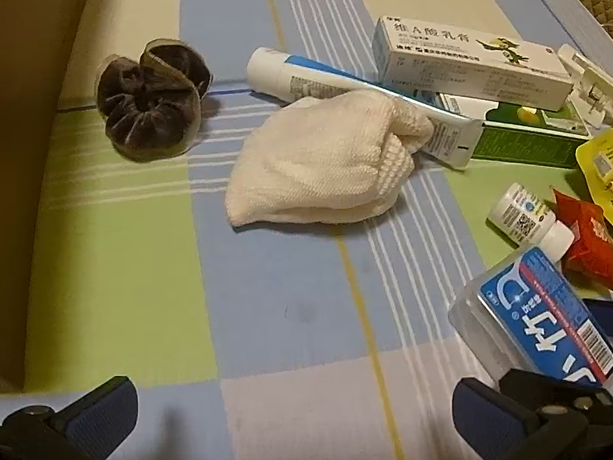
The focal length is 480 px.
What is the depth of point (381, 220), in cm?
24.1
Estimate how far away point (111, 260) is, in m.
0.212
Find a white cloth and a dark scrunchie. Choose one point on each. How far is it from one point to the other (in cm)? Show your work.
White cloth: at (335, 161), depth: about 19.5 cm
Dark scrunchie: at (147, 102), depth: about 22.8 cm
Offset in the image plane: about 10.0 cm
Depth offset = 22.8 - 19.5 = 3.3 cm
Distance = sqrt(offset in the image plane^2 + depth offset^2) = sqrt(10.0^2 + 3.3^2) = 10.5 cm
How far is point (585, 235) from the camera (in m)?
0.224
